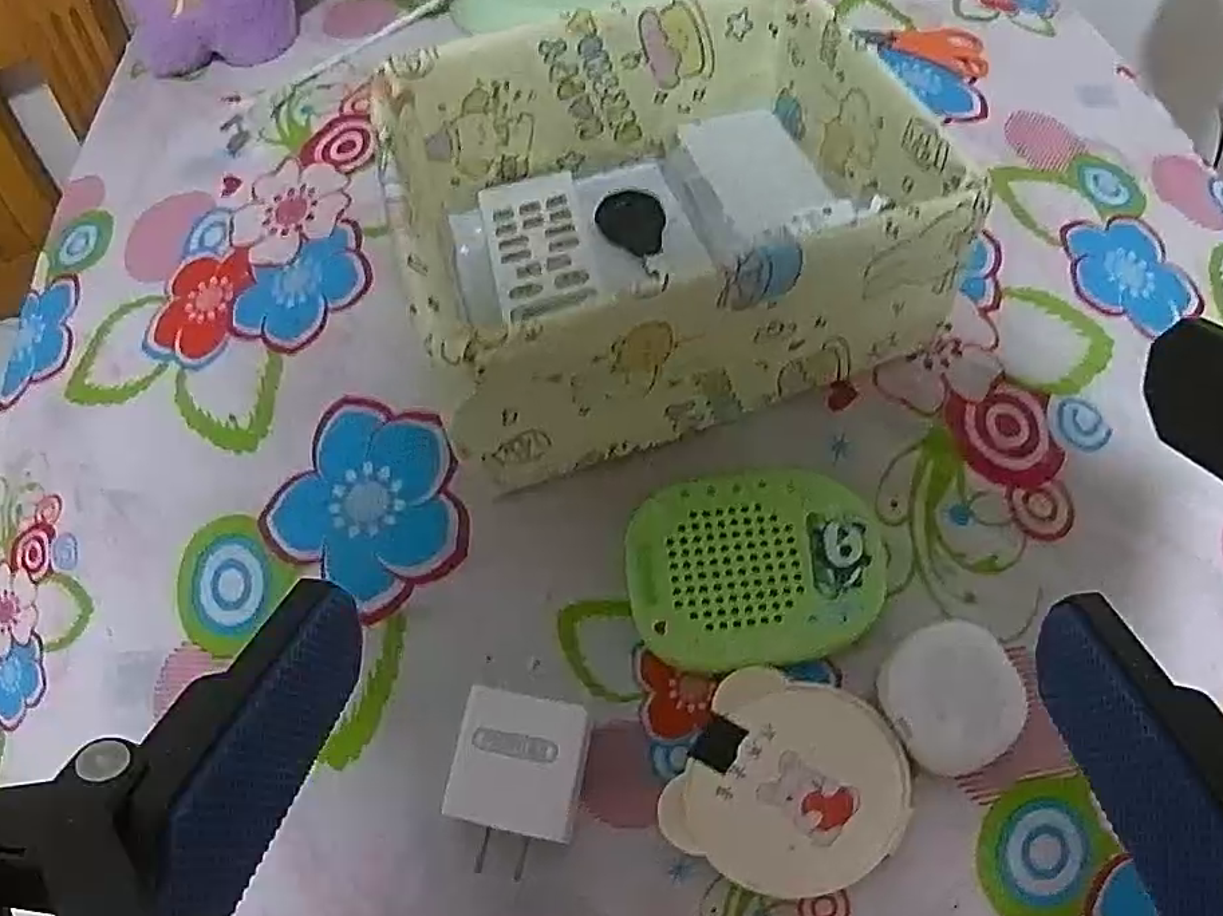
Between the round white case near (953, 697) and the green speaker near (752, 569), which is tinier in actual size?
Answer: round white case
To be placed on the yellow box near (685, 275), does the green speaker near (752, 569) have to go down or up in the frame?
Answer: up
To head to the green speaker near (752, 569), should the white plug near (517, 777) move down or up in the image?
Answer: up
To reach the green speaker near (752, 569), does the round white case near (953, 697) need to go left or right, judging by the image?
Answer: left
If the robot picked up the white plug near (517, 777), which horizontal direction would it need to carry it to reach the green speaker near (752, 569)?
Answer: right
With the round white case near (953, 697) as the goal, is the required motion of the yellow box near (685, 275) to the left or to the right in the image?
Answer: right
